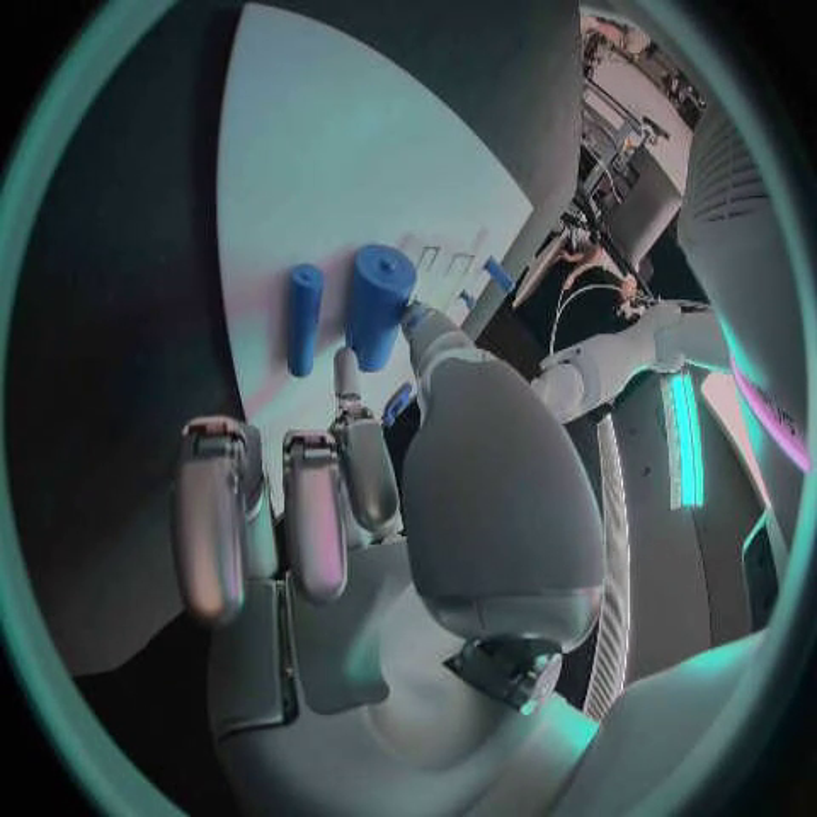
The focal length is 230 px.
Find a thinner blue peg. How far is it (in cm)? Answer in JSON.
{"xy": [303, 315], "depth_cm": 9.2}
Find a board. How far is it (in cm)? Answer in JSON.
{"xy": [339, 155], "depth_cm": 6.5}
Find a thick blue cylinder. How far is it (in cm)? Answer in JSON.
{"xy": [378, 302], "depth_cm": 11.3}
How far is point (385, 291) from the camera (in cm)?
10.9
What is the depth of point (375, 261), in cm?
11.0
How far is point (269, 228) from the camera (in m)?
0.066
